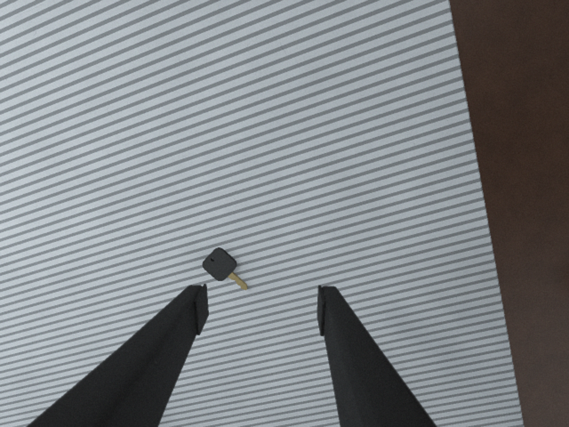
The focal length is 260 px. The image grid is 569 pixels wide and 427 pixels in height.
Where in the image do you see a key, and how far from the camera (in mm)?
[222,267], 250 mm

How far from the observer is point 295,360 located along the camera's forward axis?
0.882 ft

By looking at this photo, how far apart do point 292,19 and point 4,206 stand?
0.321 metres

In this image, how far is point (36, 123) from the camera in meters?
0.239

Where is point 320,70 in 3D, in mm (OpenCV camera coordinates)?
(29, -115, 212)

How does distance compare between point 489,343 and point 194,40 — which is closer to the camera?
point 194,40

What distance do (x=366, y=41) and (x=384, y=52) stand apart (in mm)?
17

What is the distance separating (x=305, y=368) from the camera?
0.270 m

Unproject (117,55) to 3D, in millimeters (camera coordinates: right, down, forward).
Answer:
(-141, -133, 222)

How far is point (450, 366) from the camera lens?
25.7cm

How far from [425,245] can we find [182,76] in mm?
256

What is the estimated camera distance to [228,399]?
28.5 centimetres

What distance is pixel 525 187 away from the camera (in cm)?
92.1

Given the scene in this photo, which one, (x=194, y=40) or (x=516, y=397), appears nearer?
(x=194, y=40)

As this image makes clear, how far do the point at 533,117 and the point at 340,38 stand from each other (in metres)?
1.049

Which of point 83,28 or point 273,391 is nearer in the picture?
point 83,28

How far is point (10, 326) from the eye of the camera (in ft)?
0.944

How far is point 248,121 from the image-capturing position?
224 millimetres
